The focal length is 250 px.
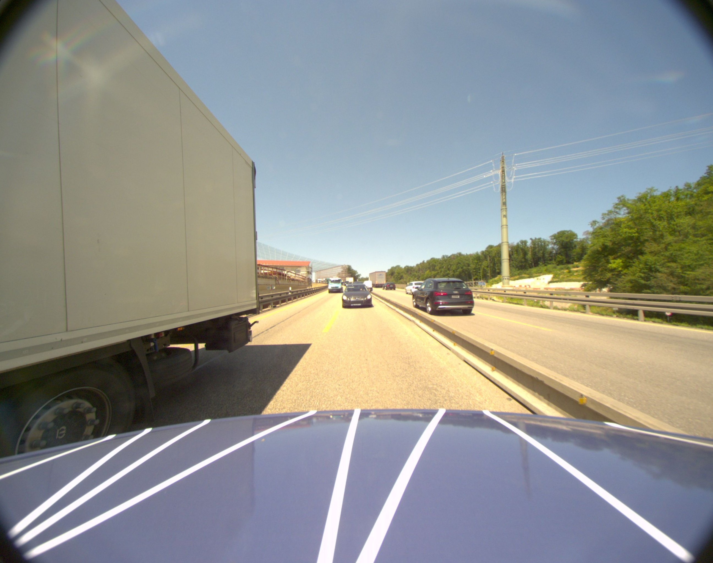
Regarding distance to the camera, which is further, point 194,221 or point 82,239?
point 194,221

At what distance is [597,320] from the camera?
9.40 metres

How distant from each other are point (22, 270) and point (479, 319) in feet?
35.3

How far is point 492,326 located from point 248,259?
7.98m

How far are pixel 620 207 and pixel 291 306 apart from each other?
68182 mm

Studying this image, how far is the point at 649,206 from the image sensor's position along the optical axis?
42697 mm

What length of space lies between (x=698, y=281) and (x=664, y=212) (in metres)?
19.7

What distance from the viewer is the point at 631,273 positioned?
135 ft

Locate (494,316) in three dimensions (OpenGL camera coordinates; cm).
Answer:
(605, -140, -1106)

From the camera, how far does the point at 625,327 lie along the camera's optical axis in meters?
7.93

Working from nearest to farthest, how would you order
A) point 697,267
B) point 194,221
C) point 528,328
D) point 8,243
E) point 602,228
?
1. point 8,243
2. point 194,221
3. point 528,328
4. point 697,267
5. point 602,228

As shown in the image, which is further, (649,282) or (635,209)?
(635,209)

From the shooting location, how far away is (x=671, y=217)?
1601 inches

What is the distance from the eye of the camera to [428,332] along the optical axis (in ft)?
23.7

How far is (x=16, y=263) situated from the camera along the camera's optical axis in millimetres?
1483

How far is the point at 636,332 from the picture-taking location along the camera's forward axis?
7.31 m

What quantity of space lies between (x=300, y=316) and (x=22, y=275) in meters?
11.5

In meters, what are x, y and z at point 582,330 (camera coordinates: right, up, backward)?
(6.89, -1.41, -7.68)

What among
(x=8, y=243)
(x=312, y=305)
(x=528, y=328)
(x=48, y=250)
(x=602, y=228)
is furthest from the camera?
(x=602, y=228)

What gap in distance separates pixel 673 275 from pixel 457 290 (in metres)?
47.3

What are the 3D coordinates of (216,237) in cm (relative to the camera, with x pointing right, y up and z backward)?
(-204, 68, -361)

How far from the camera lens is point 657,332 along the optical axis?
23.8ft

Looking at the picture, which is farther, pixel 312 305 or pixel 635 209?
pixel 635 209
